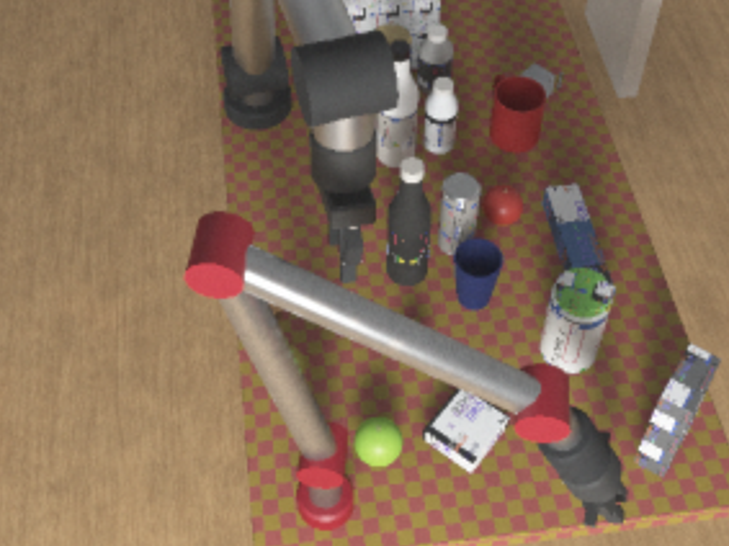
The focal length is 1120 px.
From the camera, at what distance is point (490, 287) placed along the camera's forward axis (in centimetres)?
155.9

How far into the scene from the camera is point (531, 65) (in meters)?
1.83

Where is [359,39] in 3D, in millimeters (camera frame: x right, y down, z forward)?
(-5, -236, 1121)

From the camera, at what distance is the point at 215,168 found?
9.280ft

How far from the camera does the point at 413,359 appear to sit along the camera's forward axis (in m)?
1.08

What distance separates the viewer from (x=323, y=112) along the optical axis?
1.12 m

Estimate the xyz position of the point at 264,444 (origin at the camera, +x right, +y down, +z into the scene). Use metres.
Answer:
(-0.131, 0.220, 1.487)

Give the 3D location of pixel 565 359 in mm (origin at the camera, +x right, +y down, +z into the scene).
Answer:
(266, 113, 1517)

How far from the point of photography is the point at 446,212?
1.58m

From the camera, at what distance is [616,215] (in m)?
1.71

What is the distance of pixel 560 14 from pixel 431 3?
0.31 m

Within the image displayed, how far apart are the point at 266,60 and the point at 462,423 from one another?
62.6 centimetres

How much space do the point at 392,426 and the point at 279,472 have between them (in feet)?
0.52

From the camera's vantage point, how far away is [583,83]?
1866mm

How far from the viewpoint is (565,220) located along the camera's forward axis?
1648mm
